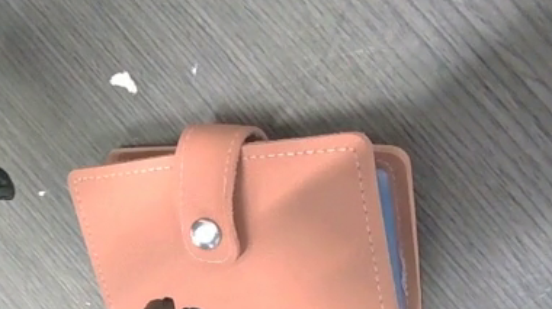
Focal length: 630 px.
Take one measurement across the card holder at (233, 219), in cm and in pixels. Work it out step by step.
Real span ≈ 10.9 cm
Edges: (84, 233), (417, 255)
Span in the image = √((417 − 84)² + (255 − 233)²) = 334 px
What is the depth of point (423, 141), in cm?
17.4
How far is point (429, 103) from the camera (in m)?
0.169
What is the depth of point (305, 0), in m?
0.173
